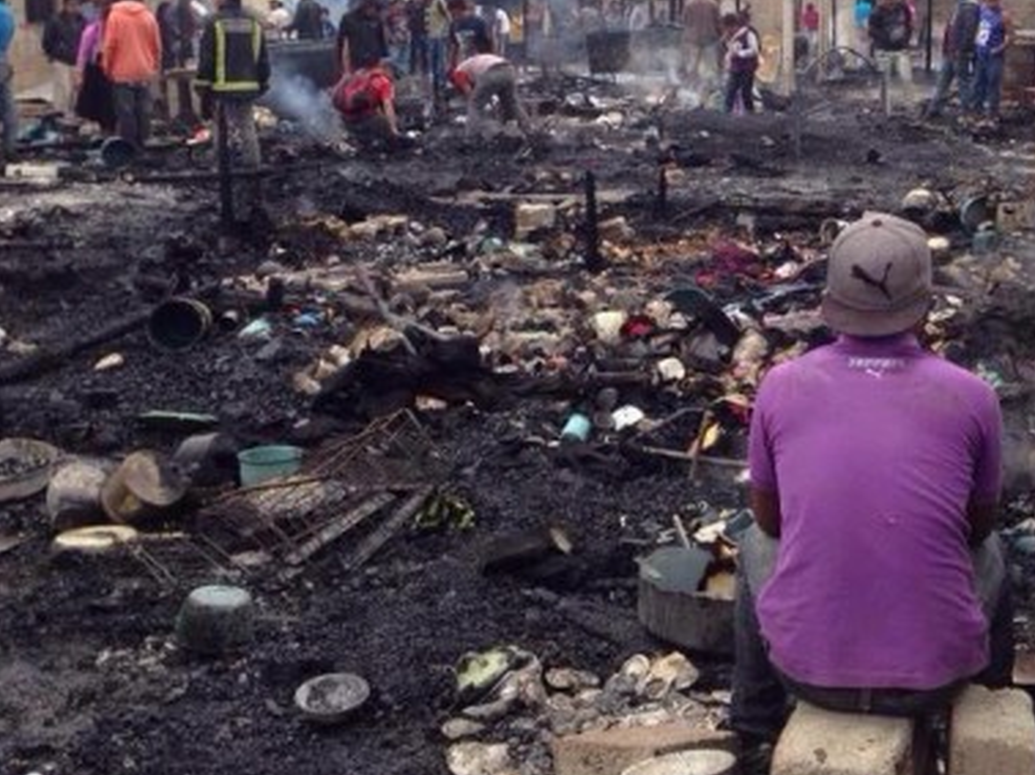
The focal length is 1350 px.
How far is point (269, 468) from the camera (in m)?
5.672
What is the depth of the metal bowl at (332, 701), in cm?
397.7
